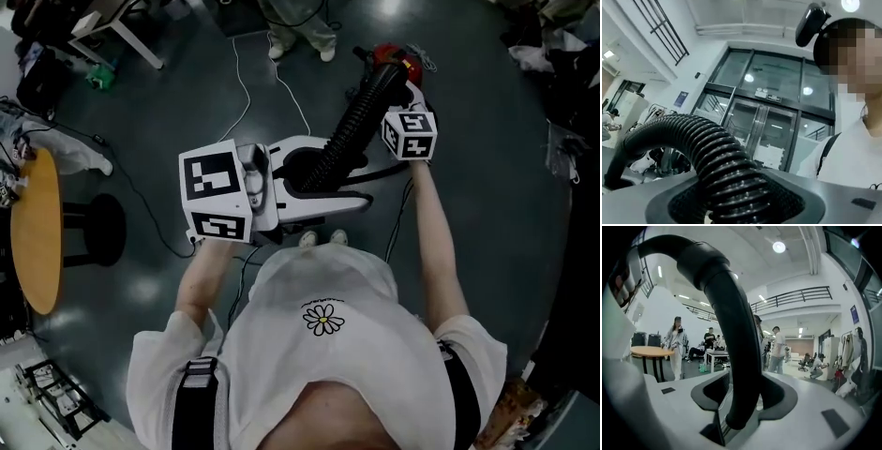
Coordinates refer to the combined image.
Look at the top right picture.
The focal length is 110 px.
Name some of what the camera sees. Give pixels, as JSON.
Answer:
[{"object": "ribbed hose", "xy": [723, 173]}]

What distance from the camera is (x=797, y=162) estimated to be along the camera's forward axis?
2111 millimetres

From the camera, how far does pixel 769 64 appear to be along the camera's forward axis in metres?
3.417

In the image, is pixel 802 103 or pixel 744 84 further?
pixel 744 84

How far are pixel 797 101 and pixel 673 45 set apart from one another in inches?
157.14

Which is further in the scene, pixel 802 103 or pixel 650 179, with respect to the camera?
pixel 802 103

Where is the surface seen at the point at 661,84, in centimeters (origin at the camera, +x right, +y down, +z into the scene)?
(-266.2, -95.5, 313.7)

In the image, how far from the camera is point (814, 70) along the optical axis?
122.75 inches

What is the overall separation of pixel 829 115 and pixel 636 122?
4836 millimetres

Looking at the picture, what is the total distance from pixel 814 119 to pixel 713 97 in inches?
107.98

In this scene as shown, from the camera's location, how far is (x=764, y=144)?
2.341m

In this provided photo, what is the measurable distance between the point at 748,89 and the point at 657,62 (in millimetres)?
2610

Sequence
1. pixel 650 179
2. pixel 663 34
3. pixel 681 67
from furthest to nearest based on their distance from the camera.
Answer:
1. pixel 681 67
2. pixel 663 34
3. pixel 650 179

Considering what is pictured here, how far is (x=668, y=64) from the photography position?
2.689 m

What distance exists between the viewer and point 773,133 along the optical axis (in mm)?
2419

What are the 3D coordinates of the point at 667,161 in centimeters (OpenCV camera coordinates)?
(-158.1, 103.7, 194.4)

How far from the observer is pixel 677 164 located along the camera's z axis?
2576mm

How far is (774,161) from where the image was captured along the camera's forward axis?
2165 millimetres
